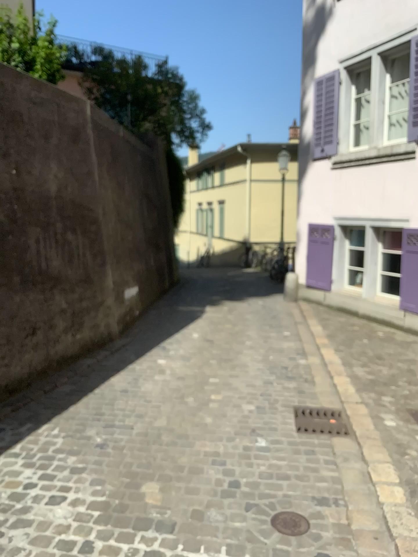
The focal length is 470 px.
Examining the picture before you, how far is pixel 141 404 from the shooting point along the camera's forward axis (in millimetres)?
3670

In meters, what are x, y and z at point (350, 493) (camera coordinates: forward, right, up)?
(2.50, 0.74, -1.15)

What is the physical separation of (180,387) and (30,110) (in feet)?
9.32

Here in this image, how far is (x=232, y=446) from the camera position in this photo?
9.90 ft

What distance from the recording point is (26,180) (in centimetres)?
416

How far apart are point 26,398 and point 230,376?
181cm

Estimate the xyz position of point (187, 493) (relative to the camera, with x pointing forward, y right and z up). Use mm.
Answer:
(2453, -117, -1127)

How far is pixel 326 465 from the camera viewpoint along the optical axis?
110 inches

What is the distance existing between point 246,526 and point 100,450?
1.09 m

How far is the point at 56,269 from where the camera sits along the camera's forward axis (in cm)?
451

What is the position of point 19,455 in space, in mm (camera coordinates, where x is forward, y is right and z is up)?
(2836, -1141, -1068)

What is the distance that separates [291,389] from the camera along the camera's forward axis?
4141 mm

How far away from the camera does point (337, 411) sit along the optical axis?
3.62 m

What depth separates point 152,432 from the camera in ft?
10.4

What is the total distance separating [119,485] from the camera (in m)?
2.51

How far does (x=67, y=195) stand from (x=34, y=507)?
319 cm

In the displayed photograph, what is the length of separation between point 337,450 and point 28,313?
8.83ft
